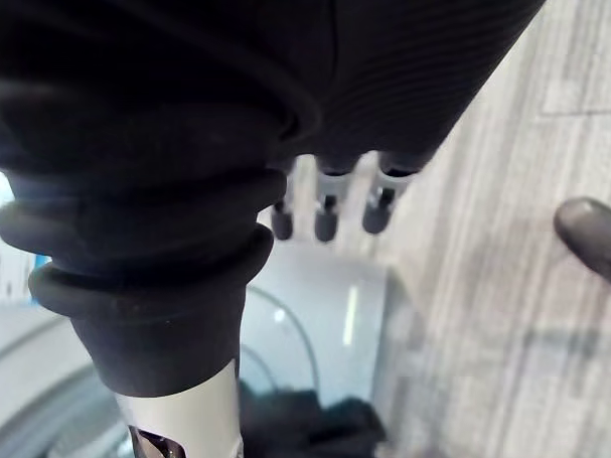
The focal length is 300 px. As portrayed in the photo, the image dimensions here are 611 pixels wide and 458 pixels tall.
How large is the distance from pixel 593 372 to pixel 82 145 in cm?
60.2

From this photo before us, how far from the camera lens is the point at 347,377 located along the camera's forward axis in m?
0.479

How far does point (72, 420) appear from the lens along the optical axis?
7.77 inches

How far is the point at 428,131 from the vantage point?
9.2 cm

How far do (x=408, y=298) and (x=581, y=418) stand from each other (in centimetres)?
28.6

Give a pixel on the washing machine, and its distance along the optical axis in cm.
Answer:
(320, 312), 40.8 cm

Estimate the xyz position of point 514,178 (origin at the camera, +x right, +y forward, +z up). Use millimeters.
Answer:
(328, 486, 78)

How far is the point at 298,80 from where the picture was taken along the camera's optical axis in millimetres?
63

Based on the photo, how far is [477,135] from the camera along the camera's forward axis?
52.4cm

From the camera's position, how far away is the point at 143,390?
0.074 meters

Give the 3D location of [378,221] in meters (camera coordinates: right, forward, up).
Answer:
(0.048, 0.199, 0.005)

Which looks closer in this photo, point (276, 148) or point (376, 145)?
point (276, 148)

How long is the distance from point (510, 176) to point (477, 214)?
2.91 inches

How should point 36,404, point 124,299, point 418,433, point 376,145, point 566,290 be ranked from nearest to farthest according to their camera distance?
1. point 124,299
2. point 376,145
3. point 36,404
4. point 566,290
5. point 418,433

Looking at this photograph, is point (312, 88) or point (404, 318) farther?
point (404, 318)

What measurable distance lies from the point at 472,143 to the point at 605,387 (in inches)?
15.77

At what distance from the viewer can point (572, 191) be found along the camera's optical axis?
1.446 feet

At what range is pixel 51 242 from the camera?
52 mm
